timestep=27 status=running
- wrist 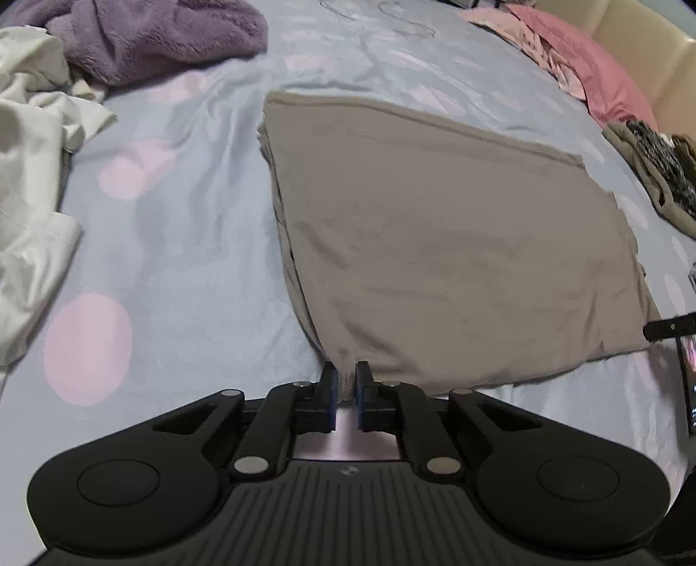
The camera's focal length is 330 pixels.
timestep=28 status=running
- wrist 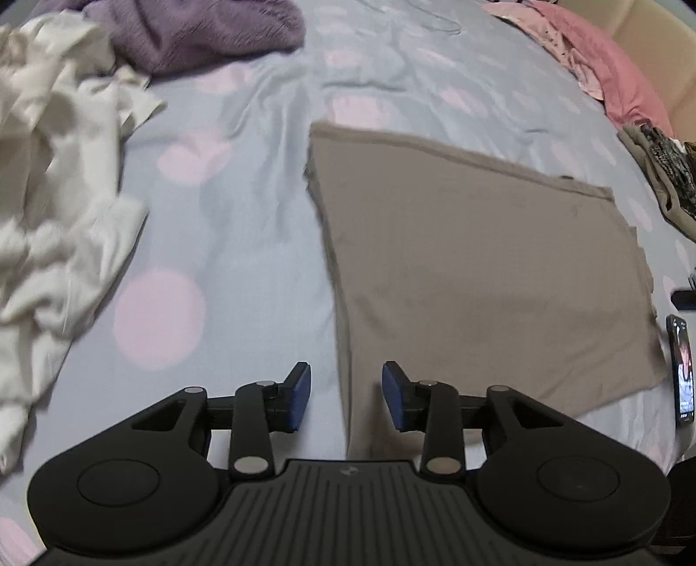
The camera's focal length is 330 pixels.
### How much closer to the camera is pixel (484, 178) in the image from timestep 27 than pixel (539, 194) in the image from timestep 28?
4.2 cm

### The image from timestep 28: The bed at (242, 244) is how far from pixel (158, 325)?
8.6 cm

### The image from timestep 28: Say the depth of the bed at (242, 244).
23.6 cm

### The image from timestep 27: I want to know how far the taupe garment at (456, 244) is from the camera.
22.3 cm

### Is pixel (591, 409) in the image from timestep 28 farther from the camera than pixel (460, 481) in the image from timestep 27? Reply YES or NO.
YES

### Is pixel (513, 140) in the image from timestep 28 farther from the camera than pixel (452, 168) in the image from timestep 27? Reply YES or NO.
YES

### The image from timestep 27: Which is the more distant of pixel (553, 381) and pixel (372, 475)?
pixel (553, 381)

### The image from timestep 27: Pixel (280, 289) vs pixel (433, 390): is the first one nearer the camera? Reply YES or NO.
NO

